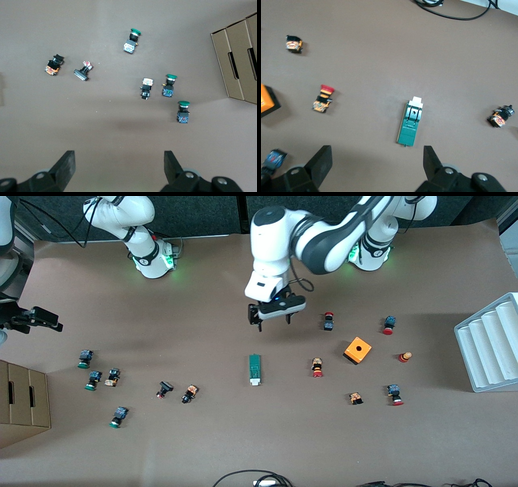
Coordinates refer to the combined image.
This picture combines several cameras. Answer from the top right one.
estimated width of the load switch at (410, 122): 5 cm
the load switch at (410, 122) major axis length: 14 cm
